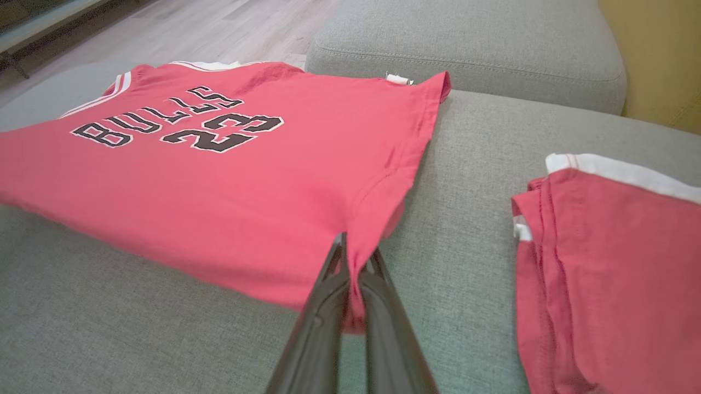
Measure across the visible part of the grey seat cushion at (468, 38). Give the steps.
Physical span ≈ 50.0 cm
Edges: (329, 19), (621, 59)
Span in pixels = √((621 − 329)² + (59 − 19)²) = 295 px
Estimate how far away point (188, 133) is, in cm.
24.3
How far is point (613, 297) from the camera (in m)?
0.136
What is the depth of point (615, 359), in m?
0.121
